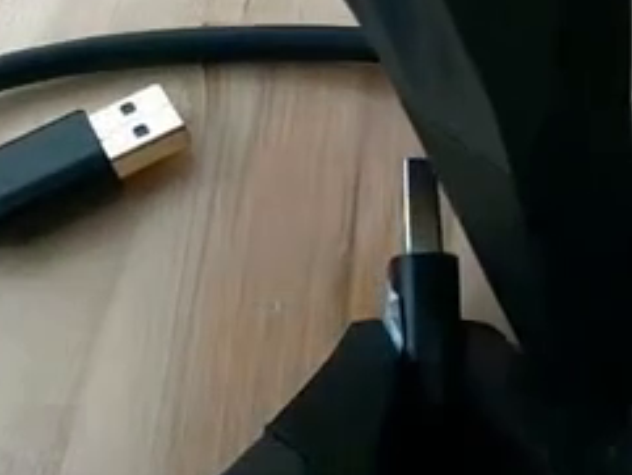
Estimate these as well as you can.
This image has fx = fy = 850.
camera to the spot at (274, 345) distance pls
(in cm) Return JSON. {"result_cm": 11.4}
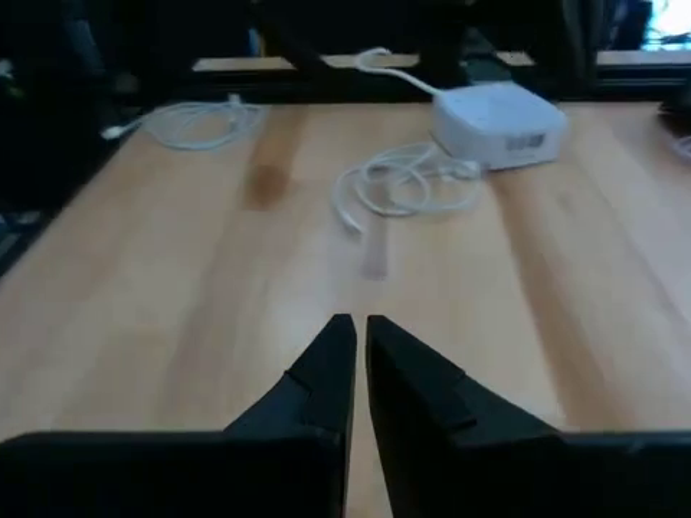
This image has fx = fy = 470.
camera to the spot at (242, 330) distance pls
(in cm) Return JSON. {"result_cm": 30.1}
